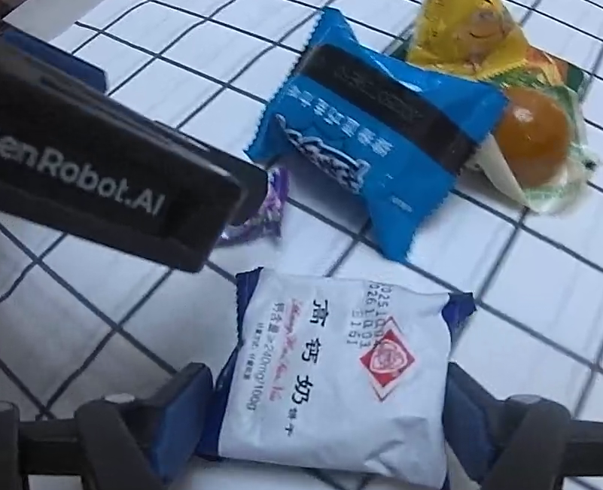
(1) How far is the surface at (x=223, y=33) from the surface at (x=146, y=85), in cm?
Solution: I get 5.1 cm.
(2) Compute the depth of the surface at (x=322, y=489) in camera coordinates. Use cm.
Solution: Maybe 14.9 cm.
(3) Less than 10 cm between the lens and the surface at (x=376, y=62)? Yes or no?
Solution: no
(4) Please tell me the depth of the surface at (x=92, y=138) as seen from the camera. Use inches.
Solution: I'd estimate 3.0 in.
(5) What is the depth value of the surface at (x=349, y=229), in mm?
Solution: Roughly 200 mm from the viewpoint.
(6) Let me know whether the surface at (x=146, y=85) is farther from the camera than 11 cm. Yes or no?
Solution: yes
